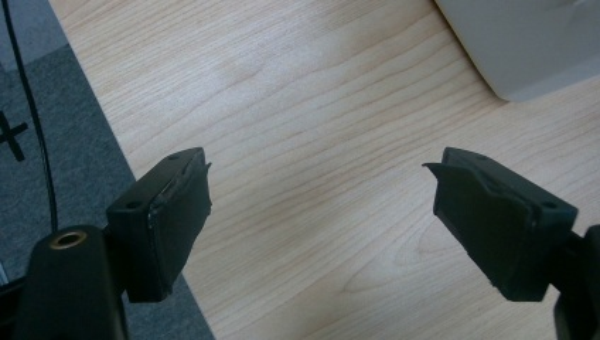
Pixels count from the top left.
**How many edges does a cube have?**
Twelve edges.

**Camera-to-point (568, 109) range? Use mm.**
approx. 181 mm

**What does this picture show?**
It shows my two dark gripper fingers open above a light wooden surface, with part of a smooth grey object in the upper right corner.

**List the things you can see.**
I can see a wooden surface, part of a grey object, a black cable, a black cross mark, a dark grey fabric-like surface and my gripper fingers.

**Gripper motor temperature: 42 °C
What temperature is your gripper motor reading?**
My gripper motor is reading 42 °C.

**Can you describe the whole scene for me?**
I'm looking down at a pale wood-grain surface with my black gripper fingers on either side of the view. Part of a smooth grey object sits at the upper right. On the left, past the edge of the wood, there is a dark grey fabric-like surface with a black cable and a black cross-shaped mark.

